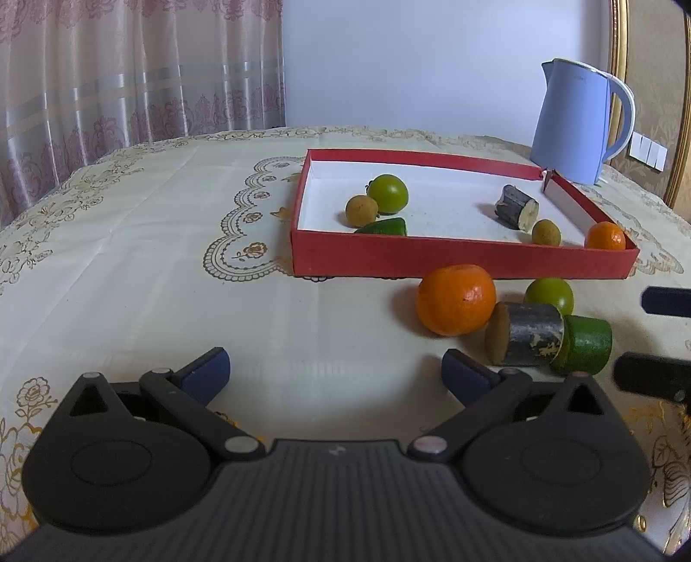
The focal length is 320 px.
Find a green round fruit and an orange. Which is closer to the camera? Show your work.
Green round fruit: at (387, 190), depth ≈ 26.6 cm
Orange: at (457, 297), depth ≈ 15.3 cm
Compare the depths: 15.3 < 26.6
Closer: orange
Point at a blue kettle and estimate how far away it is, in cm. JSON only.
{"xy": [572, 133], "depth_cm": 42.9}
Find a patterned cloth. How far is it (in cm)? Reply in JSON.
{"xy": [156, 258], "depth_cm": 22.7}
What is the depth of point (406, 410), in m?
0.135
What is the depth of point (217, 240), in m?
0.249
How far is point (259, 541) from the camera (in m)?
0.035
